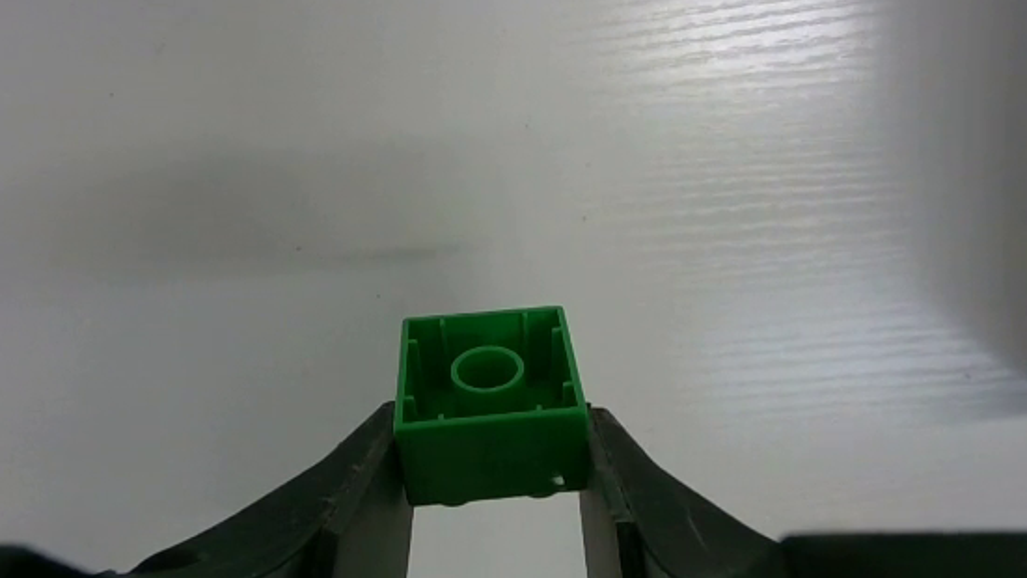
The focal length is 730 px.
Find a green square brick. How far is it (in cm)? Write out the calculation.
Location: (489, 399)
Endpoints: (482, 314), (498, 496)
Size in the image = sqrt((498 - 482)^2 + (496 - 314)^2) = 183 px
Real size: about 3.7 cm
Distance from the camera = focal length * real size / size in the image = 730 * 3.7 / 183 = 14.8 cm
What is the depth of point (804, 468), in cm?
22.0
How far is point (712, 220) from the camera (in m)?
0.191
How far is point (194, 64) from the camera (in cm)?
17.6
